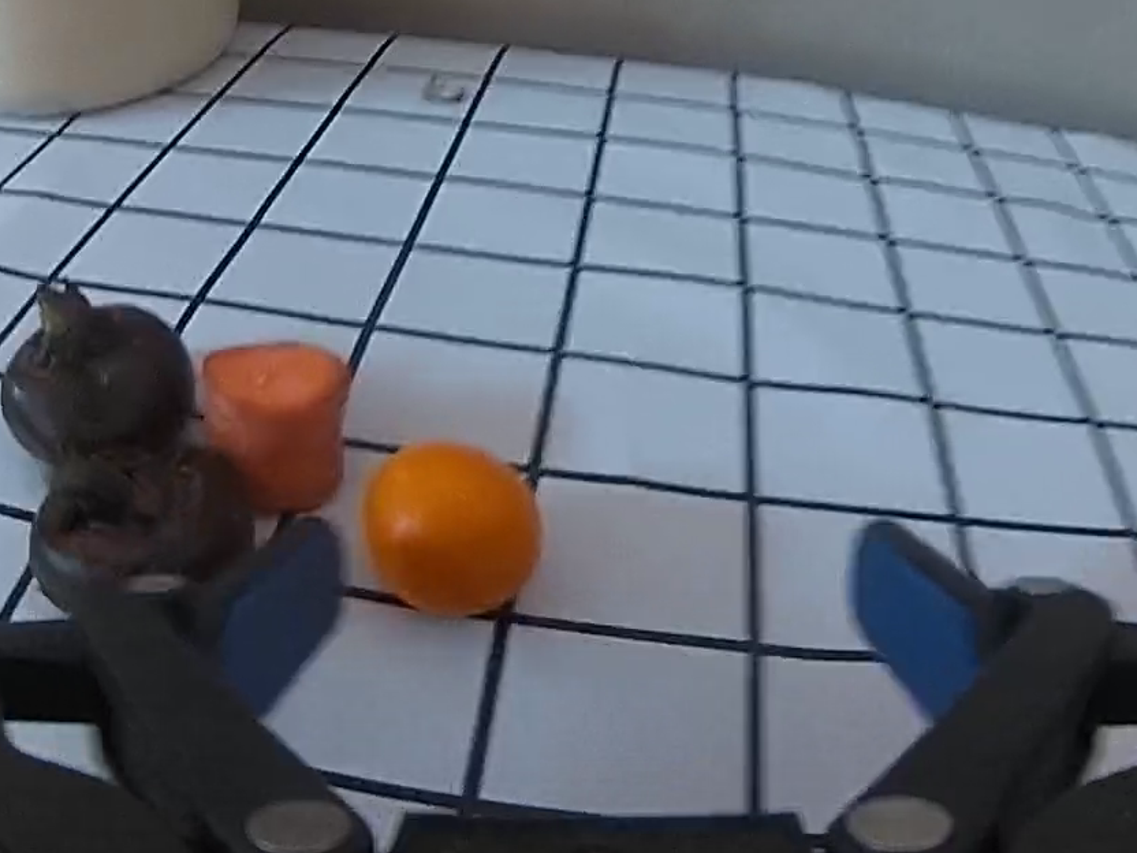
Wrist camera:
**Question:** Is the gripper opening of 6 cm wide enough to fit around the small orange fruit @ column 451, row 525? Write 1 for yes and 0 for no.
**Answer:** 1

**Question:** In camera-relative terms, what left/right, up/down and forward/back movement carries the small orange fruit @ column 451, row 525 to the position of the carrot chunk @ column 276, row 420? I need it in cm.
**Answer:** 3.8 cm left, 1.5 cm up, 1.9 cm forward

